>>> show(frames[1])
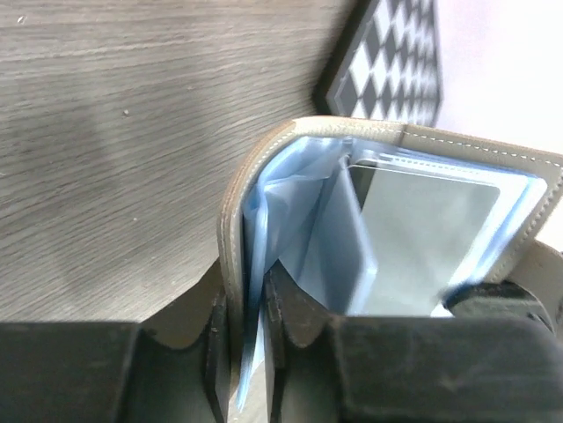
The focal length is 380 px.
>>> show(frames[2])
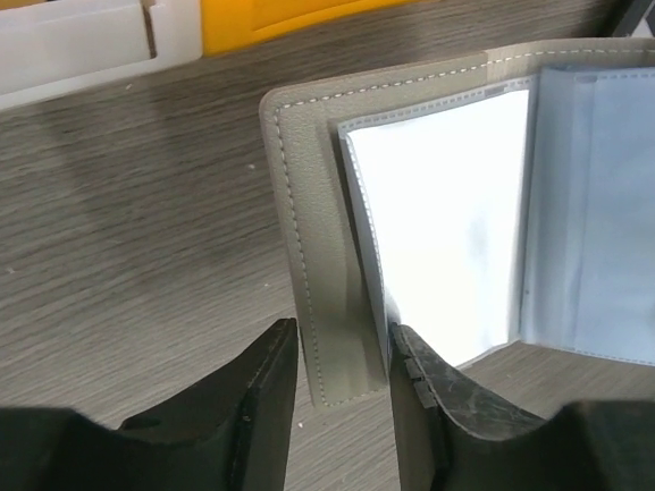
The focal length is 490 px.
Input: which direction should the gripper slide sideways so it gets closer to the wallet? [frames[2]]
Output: Right.
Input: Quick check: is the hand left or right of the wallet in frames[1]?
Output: Left.
